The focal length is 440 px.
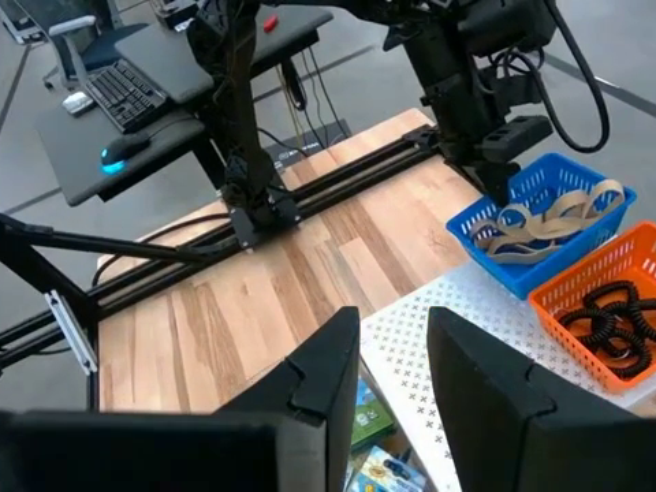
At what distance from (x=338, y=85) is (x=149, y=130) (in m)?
2.11

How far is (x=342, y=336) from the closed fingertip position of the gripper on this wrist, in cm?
2.6

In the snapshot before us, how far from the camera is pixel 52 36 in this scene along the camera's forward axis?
8.590 ft

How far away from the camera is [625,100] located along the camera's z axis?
2152mm

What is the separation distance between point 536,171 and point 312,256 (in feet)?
1.36

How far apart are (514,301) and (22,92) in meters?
4.94

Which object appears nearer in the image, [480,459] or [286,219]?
[480,459]

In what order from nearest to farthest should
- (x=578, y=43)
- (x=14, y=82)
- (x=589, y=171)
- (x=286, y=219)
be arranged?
(x=589, y=171)
(x=286, y=219)
(x=578, y=43)
(x=14, y=82)

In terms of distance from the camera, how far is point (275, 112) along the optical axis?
113.33 inches

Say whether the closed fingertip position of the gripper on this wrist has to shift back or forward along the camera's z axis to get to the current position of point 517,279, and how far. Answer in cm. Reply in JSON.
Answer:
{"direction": "forward", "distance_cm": 33.2}

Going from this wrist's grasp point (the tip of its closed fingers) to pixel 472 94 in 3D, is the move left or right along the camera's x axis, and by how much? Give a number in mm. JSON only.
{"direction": "right", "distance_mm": 125}

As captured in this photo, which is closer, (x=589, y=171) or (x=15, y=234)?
(x=589, y=171)

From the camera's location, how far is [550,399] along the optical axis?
59 millimetres

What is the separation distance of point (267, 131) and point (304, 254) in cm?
208.1

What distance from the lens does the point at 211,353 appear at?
0.72 meters

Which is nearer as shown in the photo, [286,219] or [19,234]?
[19,234]

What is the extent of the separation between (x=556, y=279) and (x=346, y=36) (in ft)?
11.42

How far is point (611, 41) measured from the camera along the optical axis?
2.52 m

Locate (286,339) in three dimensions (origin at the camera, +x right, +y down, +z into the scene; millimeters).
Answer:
(-64, 146, 694)

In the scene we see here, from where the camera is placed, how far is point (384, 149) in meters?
0.92

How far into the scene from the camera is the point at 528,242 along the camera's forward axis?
19.00 inches

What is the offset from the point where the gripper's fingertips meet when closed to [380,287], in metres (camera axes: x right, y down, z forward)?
(0.069, 0.048, 0.600)

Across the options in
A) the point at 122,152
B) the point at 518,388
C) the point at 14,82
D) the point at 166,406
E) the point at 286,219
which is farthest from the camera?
the point at 14,82

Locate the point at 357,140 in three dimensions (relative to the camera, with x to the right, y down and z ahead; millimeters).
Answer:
(67, -236, 982)

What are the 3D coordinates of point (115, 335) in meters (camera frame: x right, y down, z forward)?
(-0.376, 0.159, 0.801)

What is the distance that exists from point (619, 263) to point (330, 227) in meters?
0.49

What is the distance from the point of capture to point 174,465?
0.04 meters
